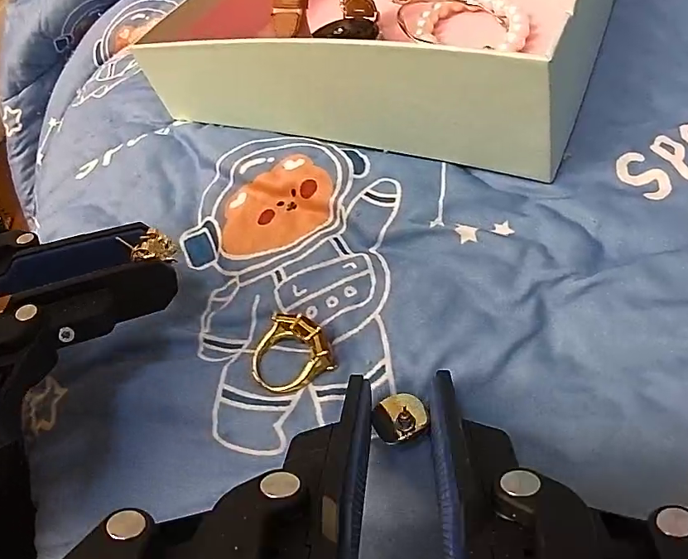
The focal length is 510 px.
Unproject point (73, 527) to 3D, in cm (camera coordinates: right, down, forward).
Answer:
(-9.2, 8.2, 13.8)

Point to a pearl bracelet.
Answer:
[487,16]

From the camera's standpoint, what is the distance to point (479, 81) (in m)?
0.137

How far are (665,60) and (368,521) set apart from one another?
21.0 centimetres

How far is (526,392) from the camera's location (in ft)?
0.402

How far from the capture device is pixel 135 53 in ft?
0.717

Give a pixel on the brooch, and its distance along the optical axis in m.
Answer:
(151, 246), 0.167 m

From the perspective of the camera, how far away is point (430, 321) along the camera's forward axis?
14.3 centimetres

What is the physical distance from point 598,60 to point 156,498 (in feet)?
0.765

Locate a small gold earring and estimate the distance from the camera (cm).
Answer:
[401, 418], 12.4 cm

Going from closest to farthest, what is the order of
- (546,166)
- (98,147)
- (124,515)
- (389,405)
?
(124,515)
(389,405)
(546,166)
(98,147)

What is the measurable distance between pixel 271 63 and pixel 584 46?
116 millimetres

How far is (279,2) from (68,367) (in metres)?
0.175

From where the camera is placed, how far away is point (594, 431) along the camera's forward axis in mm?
111

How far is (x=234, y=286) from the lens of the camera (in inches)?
6.78

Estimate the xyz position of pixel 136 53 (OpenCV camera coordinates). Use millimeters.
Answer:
(-105, -108, 218)

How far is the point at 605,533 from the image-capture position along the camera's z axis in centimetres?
6.7

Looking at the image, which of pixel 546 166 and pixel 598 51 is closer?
pixel 546 166

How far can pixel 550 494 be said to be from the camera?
73 mm
